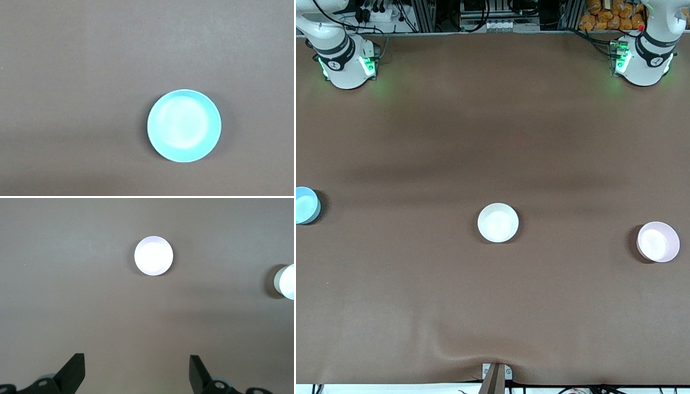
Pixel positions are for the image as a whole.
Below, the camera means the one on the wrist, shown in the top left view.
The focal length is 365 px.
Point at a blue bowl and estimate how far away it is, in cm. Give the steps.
Pixel: (185, 125)
Endpoints: (147, 125), (221, 125)
Apparent size = 221 - 147 = 74 px
Actual size ≈ 12.4 cm
Distance = focal length · actual size / apparent size = 365 · 12.4 / 74 = 61.2 cm
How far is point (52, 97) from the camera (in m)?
0.620
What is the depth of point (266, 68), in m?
0.618
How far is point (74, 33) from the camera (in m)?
0.605
